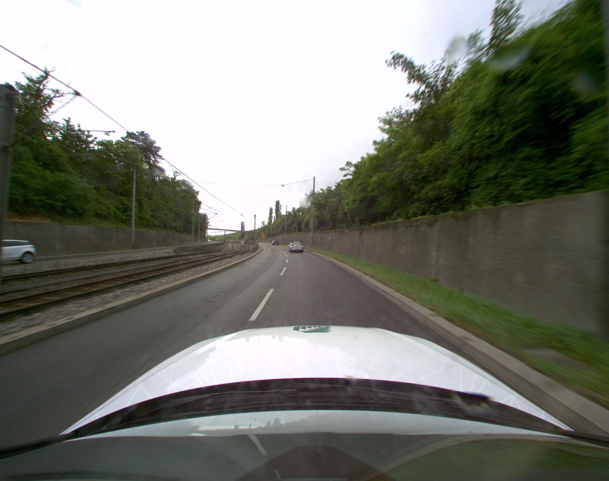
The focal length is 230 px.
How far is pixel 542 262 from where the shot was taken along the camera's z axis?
11.6 ft

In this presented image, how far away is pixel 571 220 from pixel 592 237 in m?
0.35

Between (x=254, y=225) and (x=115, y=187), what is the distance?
2690 centimetres

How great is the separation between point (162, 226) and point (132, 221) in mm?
11471

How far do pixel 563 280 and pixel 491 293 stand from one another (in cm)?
128

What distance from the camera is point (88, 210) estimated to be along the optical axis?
26.5 meters

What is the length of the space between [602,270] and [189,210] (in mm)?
66765

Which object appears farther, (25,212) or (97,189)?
(97,189)

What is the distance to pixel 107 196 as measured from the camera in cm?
3416

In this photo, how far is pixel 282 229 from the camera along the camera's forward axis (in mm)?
79764

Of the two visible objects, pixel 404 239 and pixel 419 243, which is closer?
pixel 419 243

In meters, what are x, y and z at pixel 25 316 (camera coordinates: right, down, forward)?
(-6.27, 1.69, 5.04)

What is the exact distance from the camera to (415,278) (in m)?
7.01

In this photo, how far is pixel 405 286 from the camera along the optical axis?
6.08m

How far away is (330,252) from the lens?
22870 mm

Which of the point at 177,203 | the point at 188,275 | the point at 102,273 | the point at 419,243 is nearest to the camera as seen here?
the point at 419,243

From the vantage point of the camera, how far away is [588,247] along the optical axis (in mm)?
2993

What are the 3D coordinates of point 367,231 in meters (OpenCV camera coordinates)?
(3.51, -0.43, 13.67)

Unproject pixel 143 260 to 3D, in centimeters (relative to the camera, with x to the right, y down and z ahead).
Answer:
(-1292, 167, 1787)

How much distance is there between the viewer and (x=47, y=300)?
6700mm

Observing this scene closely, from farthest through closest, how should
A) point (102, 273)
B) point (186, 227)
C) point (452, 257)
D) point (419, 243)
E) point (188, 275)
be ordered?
point (186, 227) → point (102, 273) → point (188, 275) → point (419, 243) → point (452, 257)

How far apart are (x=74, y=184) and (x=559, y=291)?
37.1 meters

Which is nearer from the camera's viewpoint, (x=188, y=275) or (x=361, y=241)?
(x=188, y=275)
